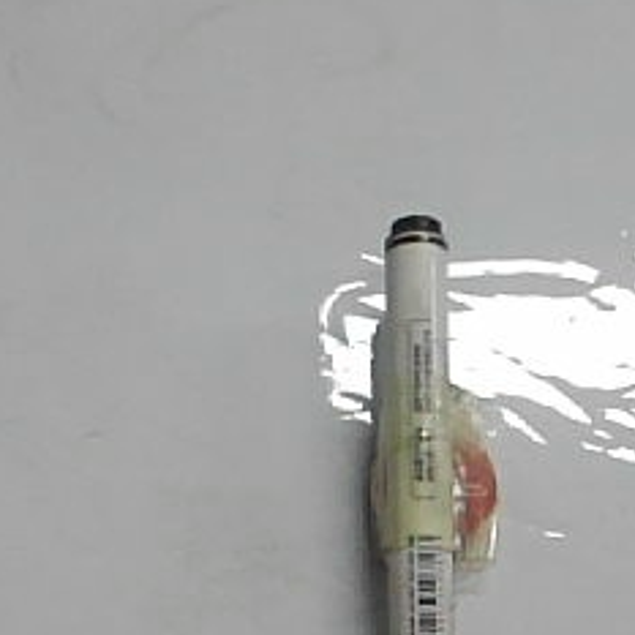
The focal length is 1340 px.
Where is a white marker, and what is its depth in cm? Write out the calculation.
Pixel: (418, 510)
Endpoints: (376, 510), (455, 506)
Apparent span = sqrt((455 - 376)^2 + (510 - 506)^2) = 79 px
True span ≈ 1.8 cm
Depth = focal length * true span / apparent span = 1340 * 1.8 / 79 = 30.5 cm
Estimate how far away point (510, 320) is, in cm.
34.6
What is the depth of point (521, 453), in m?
0.333
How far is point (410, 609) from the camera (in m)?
0.294
